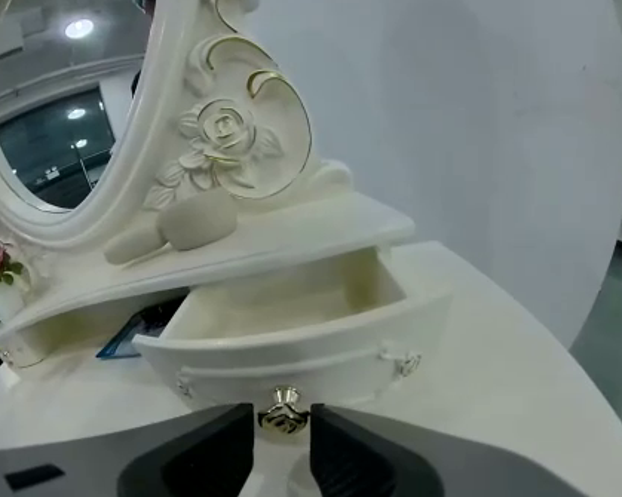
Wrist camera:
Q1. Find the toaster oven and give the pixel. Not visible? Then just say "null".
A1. null

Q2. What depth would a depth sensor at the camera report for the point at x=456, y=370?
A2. Roughly 13.1 cm from the viewpoint.

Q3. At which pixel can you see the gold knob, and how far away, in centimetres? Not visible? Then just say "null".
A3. x=282, y=417, 8.3 cm

